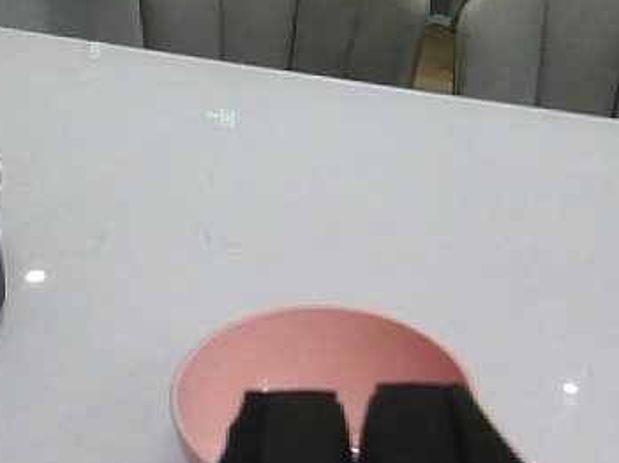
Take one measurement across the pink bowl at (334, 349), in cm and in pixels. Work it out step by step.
Physical size ≈ 13.0 cm
Opposite edges: (173, 407), (444, 350)
Size in the image = √((444 − 173)² + (407 − 350)²) = 277 px
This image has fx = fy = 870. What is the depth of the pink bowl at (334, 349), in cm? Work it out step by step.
Distance from the camera = focal length × physical size ÷ size in the image = 870 × 13.0 ÷ 277 = 40.8 cm
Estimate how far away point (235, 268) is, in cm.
58.9
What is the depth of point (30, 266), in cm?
57.4
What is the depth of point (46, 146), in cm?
75.3
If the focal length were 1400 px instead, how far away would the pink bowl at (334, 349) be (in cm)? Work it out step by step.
Distance from the camera = focal length × physical size ÷ size in the image = 1400 × 13.0 ÷ 277 = 65.7 cm
